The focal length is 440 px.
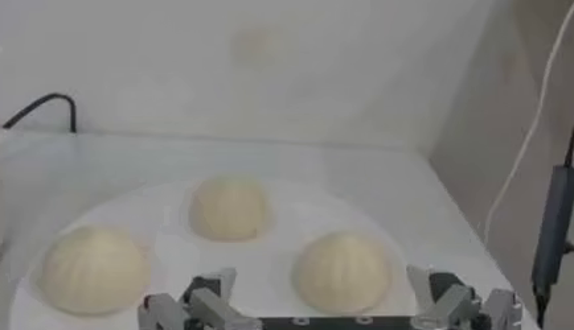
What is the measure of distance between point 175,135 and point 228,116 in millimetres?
86

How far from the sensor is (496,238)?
2.468 feet

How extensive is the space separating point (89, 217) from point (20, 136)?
302mm

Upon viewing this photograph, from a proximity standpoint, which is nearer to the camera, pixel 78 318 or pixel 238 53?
pixel 78 318

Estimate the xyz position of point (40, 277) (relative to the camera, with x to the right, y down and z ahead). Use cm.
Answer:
(-19.6, 9.0, 35.0)

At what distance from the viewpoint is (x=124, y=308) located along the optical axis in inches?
13.57

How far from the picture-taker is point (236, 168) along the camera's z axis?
0.594 meters

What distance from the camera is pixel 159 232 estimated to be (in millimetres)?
438

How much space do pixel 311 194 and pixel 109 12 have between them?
37.0cm

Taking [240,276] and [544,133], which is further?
[544,133]

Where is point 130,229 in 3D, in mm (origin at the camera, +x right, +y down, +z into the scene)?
(-155, 64, 435)

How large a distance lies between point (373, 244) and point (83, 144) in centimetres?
45.6

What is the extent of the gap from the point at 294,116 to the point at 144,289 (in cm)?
37.2

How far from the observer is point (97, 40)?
61.1 centimetres

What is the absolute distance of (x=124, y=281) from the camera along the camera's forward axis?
347 mm

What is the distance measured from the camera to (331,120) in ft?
2.183

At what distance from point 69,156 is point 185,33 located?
0.230 metres

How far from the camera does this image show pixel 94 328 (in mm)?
321

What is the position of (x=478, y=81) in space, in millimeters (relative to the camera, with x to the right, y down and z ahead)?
(286, -125, 643)

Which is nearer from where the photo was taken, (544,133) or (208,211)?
(208,211)

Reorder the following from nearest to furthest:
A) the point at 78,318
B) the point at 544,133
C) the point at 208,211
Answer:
the point at 78,318
the point at 208,211
the point at 544,133

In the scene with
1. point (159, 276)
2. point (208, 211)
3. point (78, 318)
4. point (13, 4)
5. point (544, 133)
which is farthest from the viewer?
point (544, 133)

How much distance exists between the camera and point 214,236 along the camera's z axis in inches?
17.19
